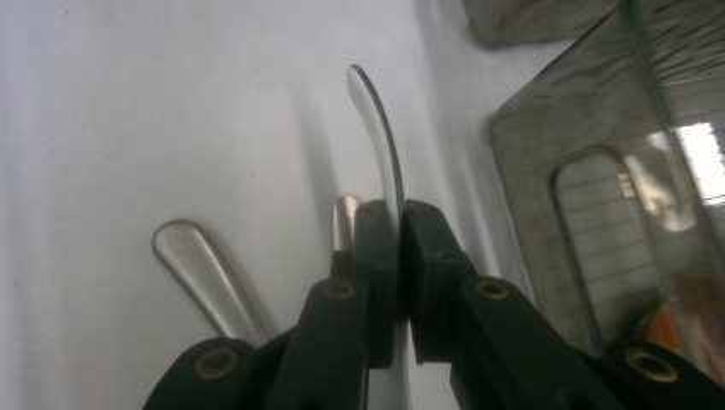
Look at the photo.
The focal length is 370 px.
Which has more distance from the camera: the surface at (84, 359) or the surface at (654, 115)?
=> The surface at (84, 359)
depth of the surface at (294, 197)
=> 146 mm
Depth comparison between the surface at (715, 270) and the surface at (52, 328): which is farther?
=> The surface at (52, 328)
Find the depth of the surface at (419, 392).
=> 137 mm
